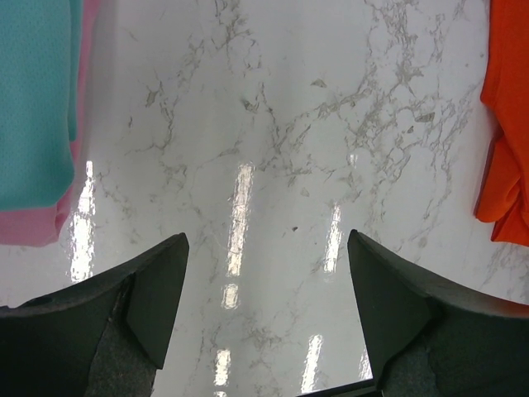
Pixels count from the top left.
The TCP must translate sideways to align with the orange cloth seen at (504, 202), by 264 millimetres to the right.
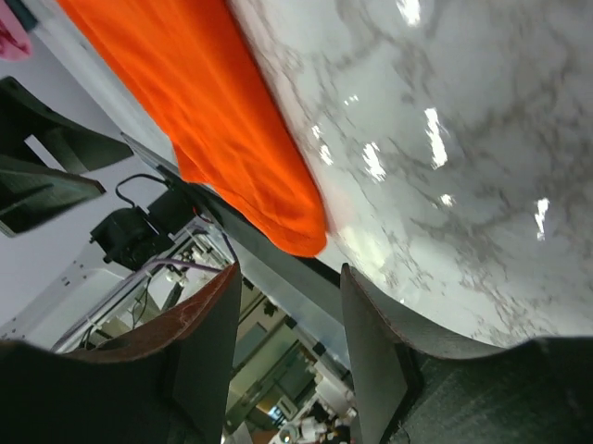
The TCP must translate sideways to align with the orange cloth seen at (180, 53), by 51 millimetres to the left.
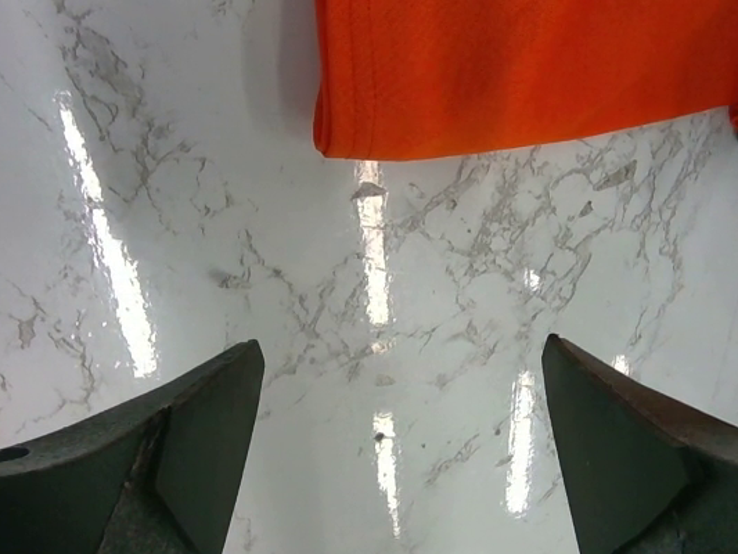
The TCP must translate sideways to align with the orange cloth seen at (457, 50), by 19 millimetres to the right.
